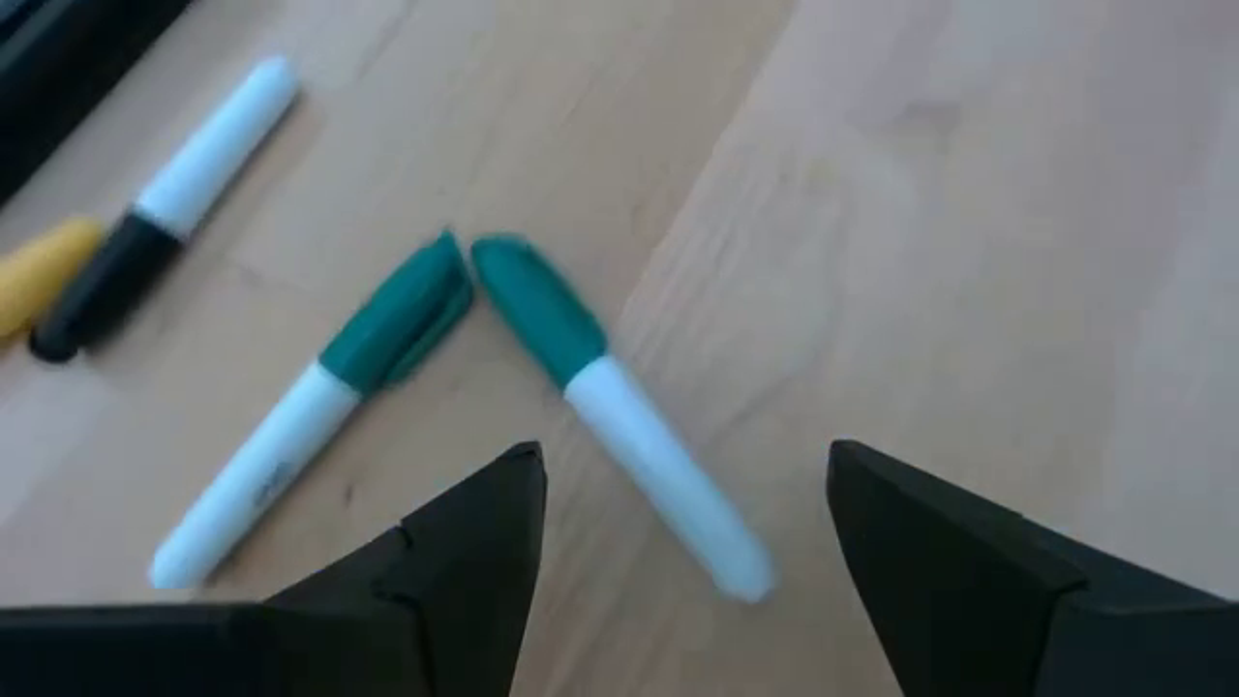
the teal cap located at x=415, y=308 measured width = 1.6 cm
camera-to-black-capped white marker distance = 15.0 cm
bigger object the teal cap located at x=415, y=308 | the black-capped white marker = the black-capped white marker
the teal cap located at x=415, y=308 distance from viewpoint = 13.3 cm
